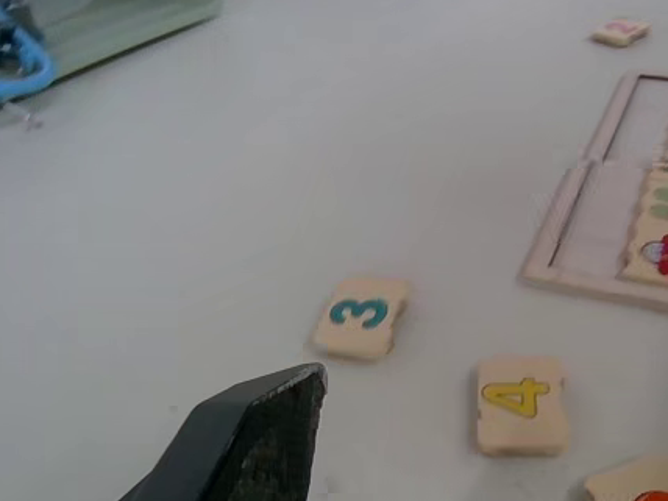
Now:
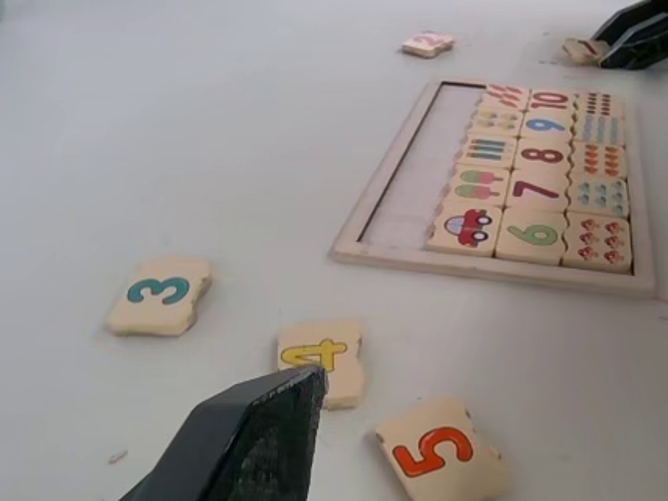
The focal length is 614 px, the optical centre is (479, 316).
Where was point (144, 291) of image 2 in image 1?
[345, 311]
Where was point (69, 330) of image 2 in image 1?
[280, 347]
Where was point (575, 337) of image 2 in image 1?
out of view
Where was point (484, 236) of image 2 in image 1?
out of view
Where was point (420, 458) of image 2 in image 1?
out of view
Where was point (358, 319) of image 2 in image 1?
[554, 354]
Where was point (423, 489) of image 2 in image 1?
out of view
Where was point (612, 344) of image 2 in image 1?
out of view
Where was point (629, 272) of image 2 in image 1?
out of view
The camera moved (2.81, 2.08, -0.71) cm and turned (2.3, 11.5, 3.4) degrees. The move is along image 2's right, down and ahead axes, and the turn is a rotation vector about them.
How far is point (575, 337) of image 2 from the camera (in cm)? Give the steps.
In image 1: out of view, so can't triangulate
Depth by eye: about 22.0 cm
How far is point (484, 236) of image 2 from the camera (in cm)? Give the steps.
In image 1: out of view, so can't triangulate
Depth by eye: about 25.6 cm
